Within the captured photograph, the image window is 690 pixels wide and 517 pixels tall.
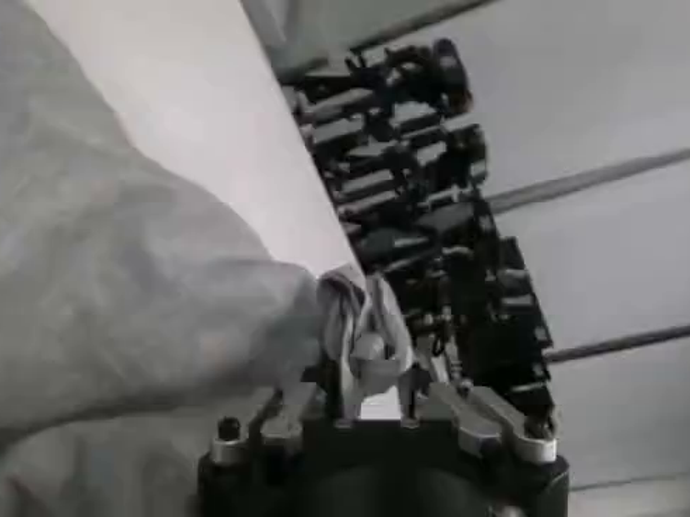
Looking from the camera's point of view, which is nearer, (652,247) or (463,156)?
(463,156)

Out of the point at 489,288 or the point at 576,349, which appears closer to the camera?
the point at 489,288

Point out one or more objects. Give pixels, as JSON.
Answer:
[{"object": "cloth", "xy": [360, 328]}]

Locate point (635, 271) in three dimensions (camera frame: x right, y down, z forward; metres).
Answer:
(1.414, 0.065, 2.256)

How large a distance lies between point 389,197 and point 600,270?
1388mm

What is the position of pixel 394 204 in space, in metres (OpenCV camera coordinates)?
(0.148, -0.164, 1.416)

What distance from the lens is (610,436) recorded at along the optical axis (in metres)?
3.306

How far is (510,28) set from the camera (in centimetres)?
143.5

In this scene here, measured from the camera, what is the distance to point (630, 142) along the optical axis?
1.767m

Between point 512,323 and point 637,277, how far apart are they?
95.2 centimetres

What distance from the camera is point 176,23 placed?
1.067 ft

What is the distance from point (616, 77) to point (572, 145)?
0.267m

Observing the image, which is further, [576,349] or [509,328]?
[576,349]

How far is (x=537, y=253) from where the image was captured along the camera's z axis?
2152 mm

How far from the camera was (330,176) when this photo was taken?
3.899ft

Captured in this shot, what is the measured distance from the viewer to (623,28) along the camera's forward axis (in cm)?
145.7

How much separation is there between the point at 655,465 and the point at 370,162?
3.887 m

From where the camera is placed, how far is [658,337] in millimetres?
2583
